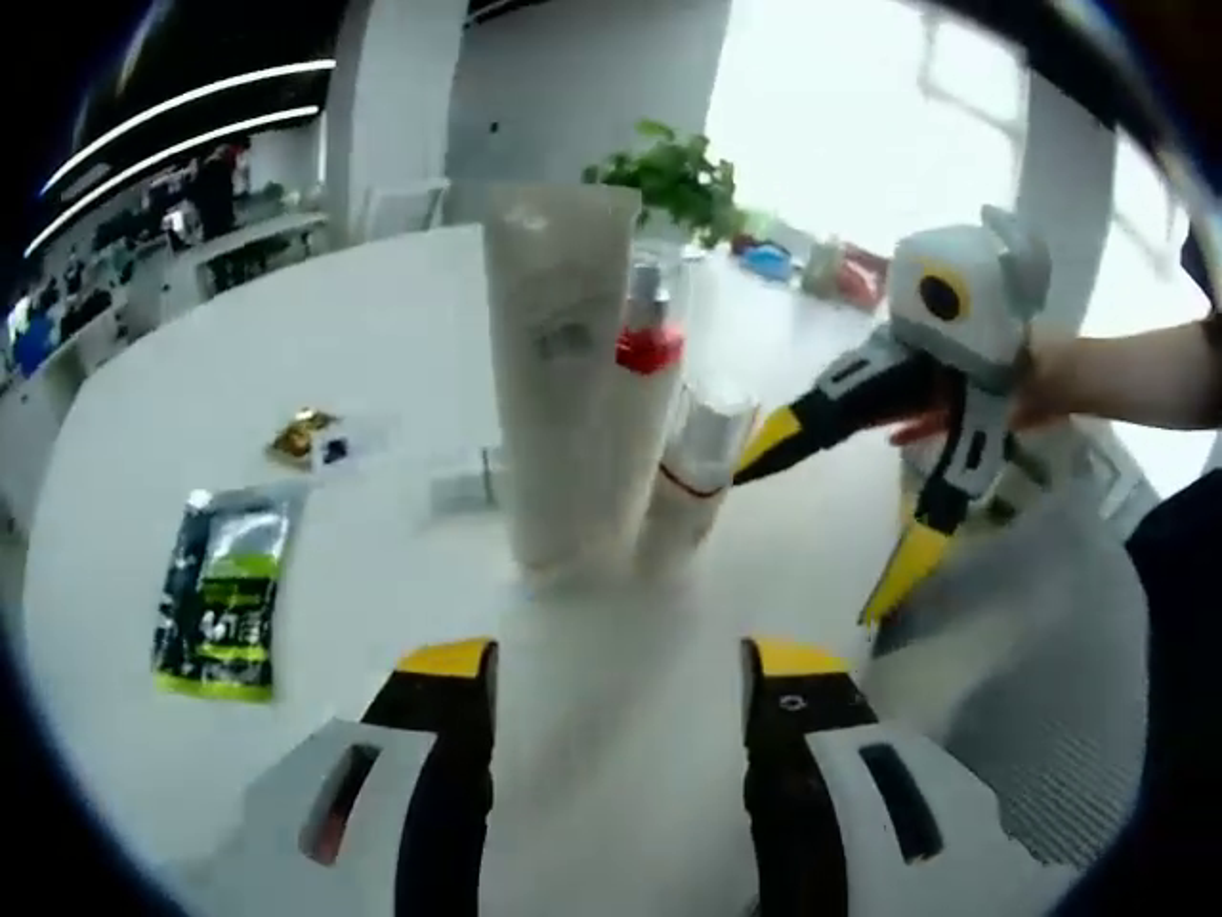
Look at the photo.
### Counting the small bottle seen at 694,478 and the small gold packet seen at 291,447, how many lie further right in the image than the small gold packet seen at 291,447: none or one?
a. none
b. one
b

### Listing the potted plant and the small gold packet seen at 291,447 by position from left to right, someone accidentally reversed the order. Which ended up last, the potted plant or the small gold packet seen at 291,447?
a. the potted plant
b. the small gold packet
b

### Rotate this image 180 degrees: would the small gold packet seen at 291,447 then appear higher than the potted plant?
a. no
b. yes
b

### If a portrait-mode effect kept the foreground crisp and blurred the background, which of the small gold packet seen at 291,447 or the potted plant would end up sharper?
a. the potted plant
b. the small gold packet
b

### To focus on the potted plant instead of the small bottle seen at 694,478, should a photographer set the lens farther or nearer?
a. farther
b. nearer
a

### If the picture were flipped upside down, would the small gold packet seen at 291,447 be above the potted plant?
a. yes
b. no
a

